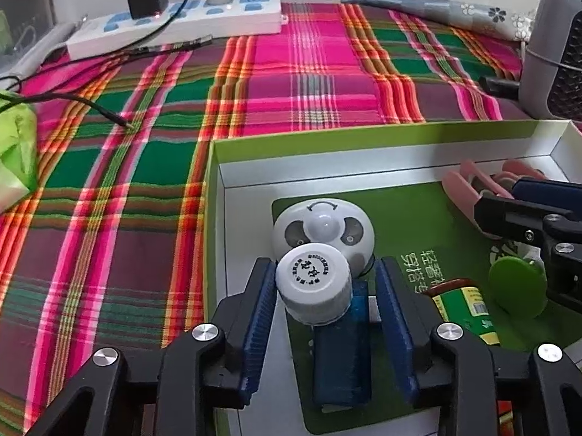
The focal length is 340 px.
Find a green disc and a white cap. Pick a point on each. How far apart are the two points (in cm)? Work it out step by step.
Green disc: pixel (517, 284), depth ~ 12.8 cm
White cap: pixel (315, 283), depth ~ 11.1 cm
Offset in the image plane ~ 8.9 cm
Depth offset = 12.8 - 11.1 = 1.7 cm
Straight-line distance = sqrt(offset in the image plane**2 + depth offset**2) = sqrt(8.9**2 + 1.7**2) = 9.1 cm
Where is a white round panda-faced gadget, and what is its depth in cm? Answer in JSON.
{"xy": [322, 229], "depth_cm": 14.2}
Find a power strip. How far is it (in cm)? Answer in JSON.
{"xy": [174, 24], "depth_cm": 30.2}
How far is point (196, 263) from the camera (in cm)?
15.2
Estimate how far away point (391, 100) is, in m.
0.25
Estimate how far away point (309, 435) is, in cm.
10.2
